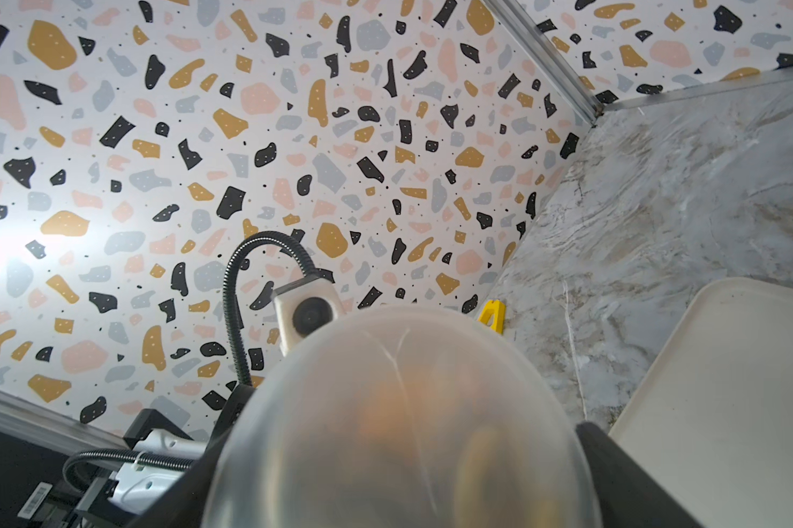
If the gripper moves 30 cm in the direction it points, is it still short of the beige tray at pixel [776, 421], or not?
A. Yes B. No
-> B.
The beige tray at pixel [776, 421], relative to the gripper: left side or right side?
A. right B. left
-> A.
